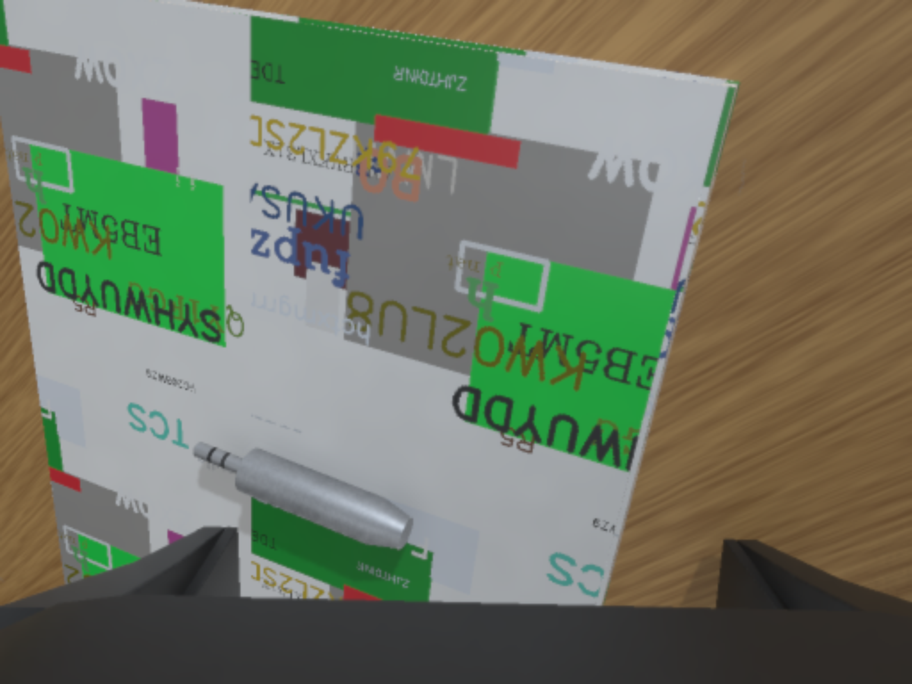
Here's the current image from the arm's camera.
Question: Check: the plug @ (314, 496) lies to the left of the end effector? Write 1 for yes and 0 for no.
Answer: 1

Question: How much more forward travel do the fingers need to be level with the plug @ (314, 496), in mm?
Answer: The along-axis distance from the fingertips to the plug @ (314, 496) works out to 10 mm.

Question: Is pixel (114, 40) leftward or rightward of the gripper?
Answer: Aligning the TCP with pixel (114, 40) requires a shift to the left.

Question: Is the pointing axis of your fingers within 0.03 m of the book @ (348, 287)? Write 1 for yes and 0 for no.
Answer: 0

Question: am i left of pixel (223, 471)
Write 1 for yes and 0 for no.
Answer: 0

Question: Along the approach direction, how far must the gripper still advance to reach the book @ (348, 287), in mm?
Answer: Ignoring sideways offset, the book @ (348, 287) is ahead of the fingertips along the approach axis by 8 mm.

